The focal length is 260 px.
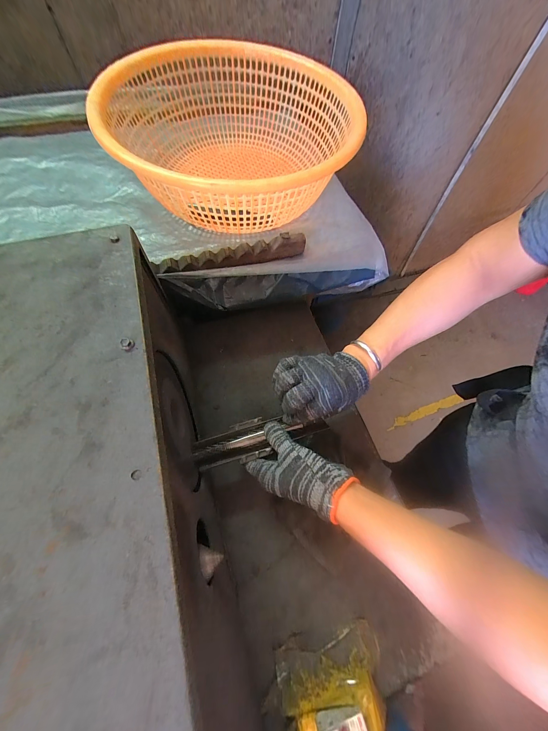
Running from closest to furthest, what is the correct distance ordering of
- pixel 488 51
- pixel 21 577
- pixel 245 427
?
pixel 21 577 → pixel 245 427 → pixel 488 51

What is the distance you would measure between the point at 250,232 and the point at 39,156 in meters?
0.442

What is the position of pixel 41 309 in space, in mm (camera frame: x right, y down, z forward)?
(-222, -54, 247)

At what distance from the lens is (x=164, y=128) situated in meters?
0.493

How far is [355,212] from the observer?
0.493 metres

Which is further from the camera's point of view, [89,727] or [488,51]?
[488,51]

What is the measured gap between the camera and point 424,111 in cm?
82.3

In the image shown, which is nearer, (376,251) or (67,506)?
(67,506)

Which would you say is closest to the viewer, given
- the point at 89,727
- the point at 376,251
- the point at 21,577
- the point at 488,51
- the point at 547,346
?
the point at 89,727

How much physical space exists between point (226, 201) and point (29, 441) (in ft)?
1.112

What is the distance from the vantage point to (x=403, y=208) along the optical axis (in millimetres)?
1159

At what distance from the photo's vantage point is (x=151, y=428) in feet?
0.670

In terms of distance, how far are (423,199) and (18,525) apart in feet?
5.021

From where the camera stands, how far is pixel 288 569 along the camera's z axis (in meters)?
0.346

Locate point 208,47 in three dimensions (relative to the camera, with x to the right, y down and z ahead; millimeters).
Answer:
(-113, -551, 446)

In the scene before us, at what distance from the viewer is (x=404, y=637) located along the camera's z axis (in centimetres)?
32.1

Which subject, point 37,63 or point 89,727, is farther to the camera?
point 37,63

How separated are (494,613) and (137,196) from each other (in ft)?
2.288

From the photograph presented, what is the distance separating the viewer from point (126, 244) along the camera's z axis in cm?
29.0

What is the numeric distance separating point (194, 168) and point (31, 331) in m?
0.459

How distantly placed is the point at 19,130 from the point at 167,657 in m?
0.934

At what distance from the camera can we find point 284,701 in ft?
0.912

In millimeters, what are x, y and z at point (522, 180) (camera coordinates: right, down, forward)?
(1163, -862, 1204)
